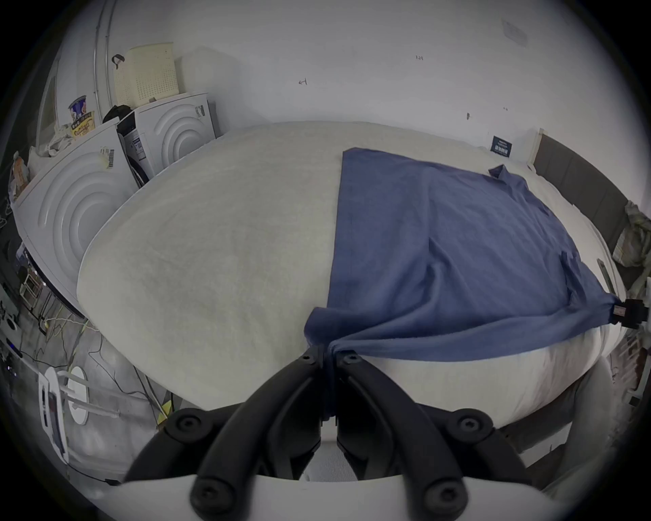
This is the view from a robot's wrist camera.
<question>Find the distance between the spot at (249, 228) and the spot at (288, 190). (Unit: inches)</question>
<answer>4.3 inches</answer>
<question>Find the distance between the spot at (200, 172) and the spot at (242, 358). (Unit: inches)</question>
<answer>20.1 inches</answer>
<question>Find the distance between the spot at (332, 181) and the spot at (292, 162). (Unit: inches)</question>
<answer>5.4 inches</answer>
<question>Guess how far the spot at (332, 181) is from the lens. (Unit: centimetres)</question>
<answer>33.1 centimetres</answer>
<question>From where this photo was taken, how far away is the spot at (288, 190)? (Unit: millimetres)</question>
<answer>316 millimetres</answer>
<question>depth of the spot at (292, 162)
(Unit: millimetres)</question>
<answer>400 millimetres</answer>
